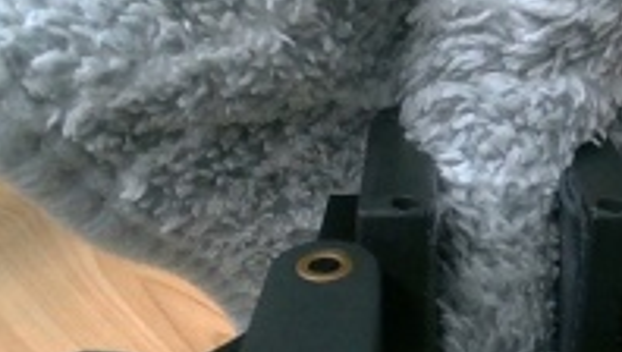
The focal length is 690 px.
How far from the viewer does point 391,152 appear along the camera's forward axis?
0.292 ft

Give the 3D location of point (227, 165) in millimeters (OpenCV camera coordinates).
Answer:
(-11, -2, 98)

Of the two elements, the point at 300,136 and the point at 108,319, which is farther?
the point at 108,319

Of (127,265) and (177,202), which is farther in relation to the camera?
(127,265)

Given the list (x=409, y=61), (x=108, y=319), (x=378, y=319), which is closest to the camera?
(x=378, y=319)

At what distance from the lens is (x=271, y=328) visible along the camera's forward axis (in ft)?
0.214

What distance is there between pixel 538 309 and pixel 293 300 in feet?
0.109

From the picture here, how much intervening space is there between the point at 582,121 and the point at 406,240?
0.030 meters

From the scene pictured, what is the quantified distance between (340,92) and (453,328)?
36 millimetres

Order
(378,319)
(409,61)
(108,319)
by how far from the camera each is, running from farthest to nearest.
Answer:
(108,319) > (409,61) > (378,319)

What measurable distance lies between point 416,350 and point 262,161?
3.5cm

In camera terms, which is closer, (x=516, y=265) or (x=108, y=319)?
(x=516, y=265)

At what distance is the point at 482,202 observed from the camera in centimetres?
8.4

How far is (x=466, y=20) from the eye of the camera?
84mm

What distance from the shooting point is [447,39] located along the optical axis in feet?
0.284

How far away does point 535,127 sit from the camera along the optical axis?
8.4 centimetres

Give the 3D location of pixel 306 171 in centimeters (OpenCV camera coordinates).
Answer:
(0.0, -0.1, 10.3)

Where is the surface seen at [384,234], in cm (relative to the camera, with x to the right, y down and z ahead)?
(0.8, 0.6, 7.7)

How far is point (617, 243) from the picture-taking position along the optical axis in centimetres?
7.3

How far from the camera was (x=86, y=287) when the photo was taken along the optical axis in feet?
1.022

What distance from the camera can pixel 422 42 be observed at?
0.090m
